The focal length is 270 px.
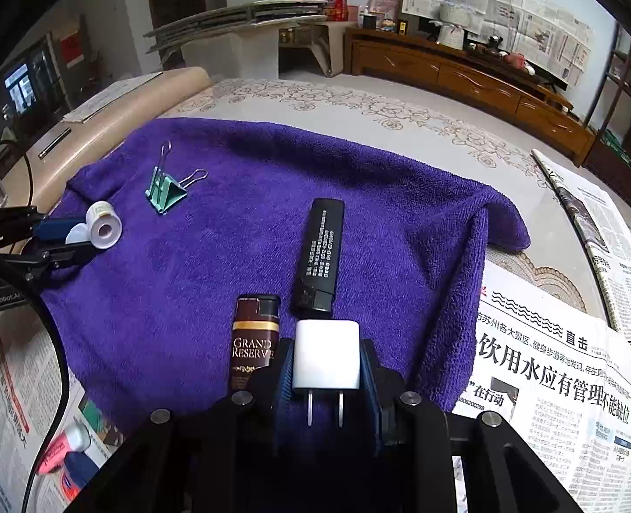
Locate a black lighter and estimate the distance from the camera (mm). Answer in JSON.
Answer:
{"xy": [321, 256], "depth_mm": 145}

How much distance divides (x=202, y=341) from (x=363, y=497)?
11.0 cm

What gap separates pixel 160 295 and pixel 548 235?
311mm

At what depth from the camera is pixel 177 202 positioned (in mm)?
194

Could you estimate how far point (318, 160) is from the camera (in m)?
0.190

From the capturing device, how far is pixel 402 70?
4.753 ft

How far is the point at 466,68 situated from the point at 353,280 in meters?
1.858

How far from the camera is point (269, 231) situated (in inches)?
6.74

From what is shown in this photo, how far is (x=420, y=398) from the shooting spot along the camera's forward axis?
0.235ft

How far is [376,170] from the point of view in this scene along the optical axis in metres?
0.174

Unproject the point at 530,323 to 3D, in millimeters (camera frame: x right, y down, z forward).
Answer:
(140, 40, 131)

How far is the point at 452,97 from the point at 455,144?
5.469 feet

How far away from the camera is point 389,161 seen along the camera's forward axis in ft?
0.551

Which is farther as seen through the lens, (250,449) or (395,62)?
(395,62)

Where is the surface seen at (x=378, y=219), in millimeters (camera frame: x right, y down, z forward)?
(42, -25, 174)

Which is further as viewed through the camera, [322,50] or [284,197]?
[322,50]

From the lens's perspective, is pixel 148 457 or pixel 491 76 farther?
pixel 491 76

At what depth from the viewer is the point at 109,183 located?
208 mm

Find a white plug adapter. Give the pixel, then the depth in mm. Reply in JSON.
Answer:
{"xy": [326, 355], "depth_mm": 100}

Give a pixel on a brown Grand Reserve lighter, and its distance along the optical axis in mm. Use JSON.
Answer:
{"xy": [255, 339], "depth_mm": 119}
